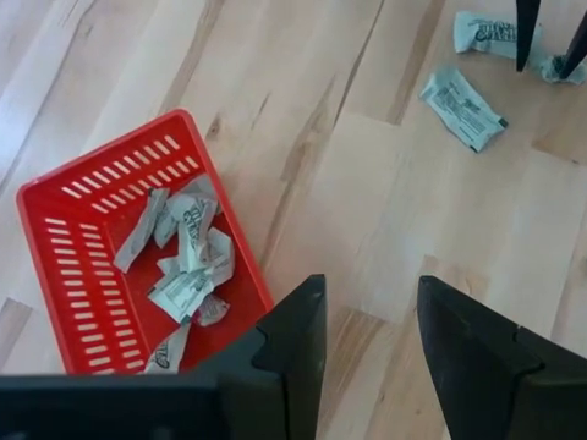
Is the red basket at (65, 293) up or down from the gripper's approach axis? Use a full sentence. In gripper coordinates, pointing straight at the red basket at (65, 293) requires the gripper to move down.
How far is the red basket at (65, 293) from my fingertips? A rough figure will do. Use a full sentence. Measured from the fingertips, the red basket at (65, 293) is 20 centimetres away.
